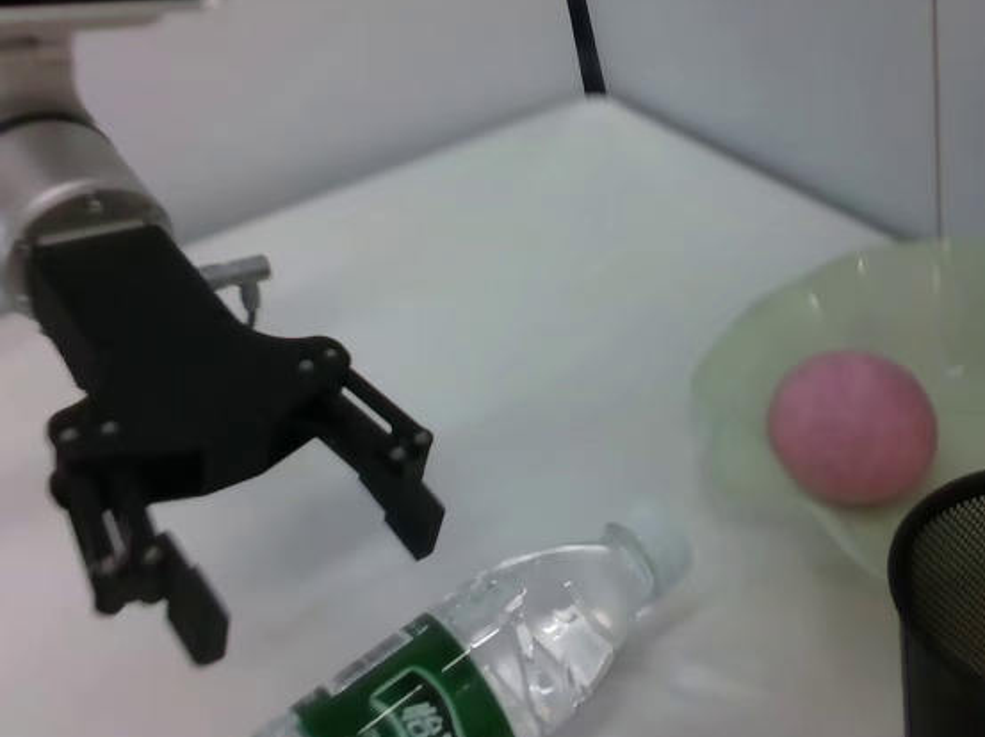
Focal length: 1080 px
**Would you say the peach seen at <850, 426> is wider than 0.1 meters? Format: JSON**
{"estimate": false}

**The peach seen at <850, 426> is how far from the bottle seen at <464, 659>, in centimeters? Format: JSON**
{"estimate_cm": 17.3}

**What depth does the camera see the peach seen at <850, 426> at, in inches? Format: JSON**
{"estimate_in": 16.6}

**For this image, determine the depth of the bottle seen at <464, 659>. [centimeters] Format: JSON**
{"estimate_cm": 35.7}

